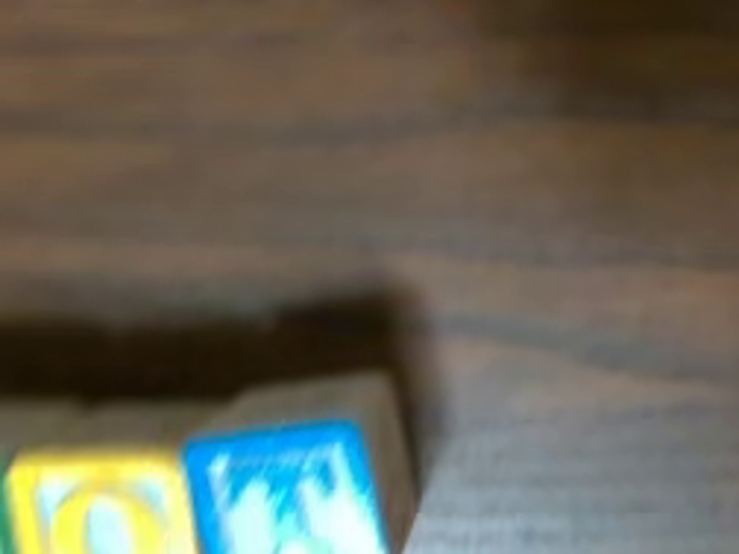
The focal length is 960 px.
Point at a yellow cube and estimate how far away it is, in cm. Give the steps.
Location: (95, 499)
Edges: (20, 541), (196, 535)
Size in the image = √((196 − 20)² + (541 − 535)²) = 176 px
Real size ≈ 3.0 cm
Distance = focal length × real size ÷ size in the image = 960 × 3.0 ÷ 176 = 16.4 cm
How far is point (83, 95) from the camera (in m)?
0.17
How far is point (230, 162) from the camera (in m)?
0.17
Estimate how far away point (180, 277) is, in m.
0.18
